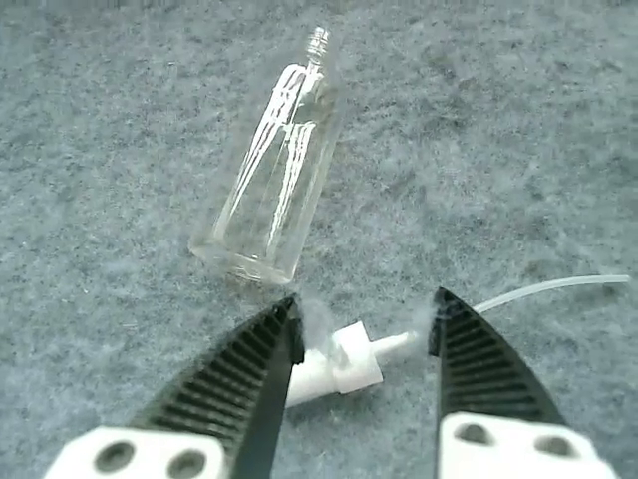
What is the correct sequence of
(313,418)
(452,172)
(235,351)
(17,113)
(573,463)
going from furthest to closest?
(17,113) → (452,172) → (313,418) → (235,351) → (573,463)

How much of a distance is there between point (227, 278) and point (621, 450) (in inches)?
6.46

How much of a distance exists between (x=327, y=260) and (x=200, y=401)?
108mm

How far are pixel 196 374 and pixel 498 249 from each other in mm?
139

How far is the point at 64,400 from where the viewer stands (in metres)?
0.18

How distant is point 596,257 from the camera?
0.609 feet

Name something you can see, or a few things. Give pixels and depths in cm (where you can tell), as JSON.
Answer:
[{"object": "clear bottle", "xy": [274, 165]}, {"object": "grey carpet", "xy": [518, 150], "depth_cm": 20.3}]

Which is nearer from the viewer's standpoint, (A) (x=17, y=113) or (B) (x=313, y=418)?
(B) (x=313, y=418)

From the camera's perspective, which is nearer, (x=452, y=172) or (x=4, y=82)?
(x=452, y=172)

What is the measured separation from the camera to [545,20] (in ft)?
0.74

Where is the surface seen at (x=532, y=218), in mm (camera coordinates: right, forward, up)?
(91, 192, 9)

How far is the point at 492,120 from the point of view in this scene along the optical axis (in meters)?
0.21

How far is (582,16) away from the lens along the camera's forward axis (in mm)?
224

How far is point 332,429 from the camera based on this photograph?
0.17 m

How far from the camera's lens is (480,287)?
0.604ft

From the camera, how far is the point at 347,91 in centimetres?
21.8

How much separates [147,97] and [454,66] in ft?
0.50

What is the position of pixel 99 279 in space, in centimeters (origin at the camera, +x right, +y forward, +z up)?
(-9.5, 19.5, -1.7)
